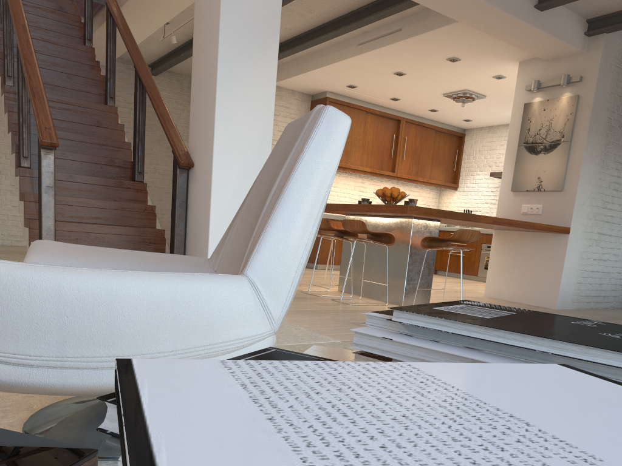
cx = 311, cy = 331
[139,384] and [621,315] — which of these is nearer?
[139,384]

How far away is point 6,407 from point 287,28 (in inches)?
247

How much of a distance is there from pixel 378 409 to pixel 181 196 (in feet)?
12.9

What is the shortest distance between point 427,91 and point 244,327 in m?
7.71

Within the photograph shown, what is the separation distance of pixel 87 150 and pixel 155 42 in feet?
11.9

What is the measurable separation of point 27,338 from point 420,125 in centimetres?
966

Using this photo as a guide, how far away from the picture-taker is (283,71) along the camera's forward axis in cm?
798

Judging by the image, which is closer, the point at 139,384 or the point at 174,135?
the point at 139,384

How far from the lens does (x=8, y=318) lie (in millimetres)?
1064

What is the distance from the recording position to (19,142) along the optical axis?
4.12m

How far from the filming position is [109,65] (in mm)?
5258

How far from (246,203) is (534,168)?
212 inches

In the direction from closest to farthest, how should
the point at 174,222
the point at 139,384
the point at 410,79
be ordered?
the point at 139,384 < the point at 174,222 < the point at 410,79

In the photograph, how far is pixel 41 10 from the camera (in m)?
6.24

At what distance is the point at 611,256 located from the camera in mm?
6465

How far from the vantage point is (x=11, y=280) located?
3.47 feet

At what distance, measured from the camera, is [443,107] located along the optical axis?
28.7 ft

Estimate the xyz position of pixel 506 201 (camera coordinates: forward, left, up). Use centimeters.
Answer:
(649, -239, 159)

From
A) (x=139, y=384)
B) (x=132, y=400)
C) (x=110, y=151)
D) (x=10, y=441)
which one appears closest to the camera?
(x=132, y=400)

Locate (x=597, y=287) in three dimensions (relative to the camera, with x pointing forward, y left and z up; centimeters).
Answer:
(642, -347, 54)

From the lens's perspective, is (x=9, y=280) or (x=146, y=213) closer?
(x=9, y=280)

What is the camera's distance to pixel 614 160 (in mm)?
6057

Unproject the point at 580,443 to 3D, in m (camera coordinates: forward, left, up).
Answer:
(0.21, -0.11, -0.05)
